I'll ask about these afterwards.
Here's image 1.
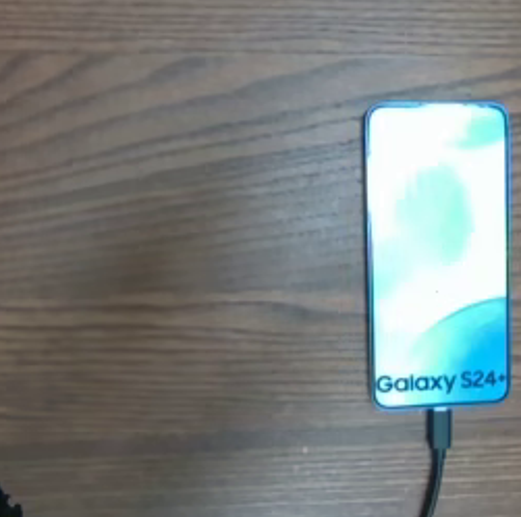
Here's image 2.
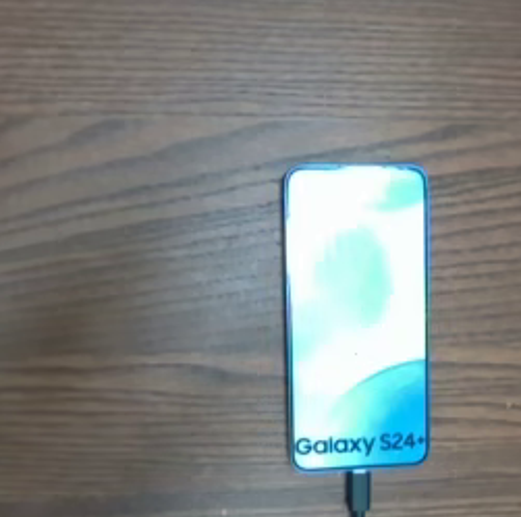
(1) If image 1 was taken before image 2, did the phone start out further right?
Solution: yes
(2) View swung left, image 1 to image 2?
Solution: no
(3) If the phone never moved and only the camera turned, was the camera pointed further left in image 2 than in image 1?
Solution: no
